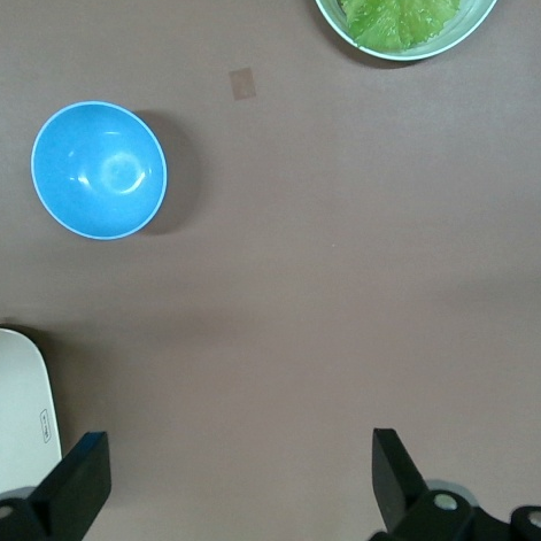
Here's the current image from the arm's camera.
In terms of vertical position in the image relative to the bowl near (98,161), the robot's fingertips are further down.
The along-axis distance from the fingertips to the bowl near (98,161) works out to 33.2 centimeters.
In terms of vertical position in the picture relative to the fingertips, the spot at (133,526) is further down.
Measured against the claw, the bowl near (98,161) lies left.
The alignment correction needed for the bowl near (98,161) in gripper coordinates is 17.8 centimeters left and 15.2 centimeters up.
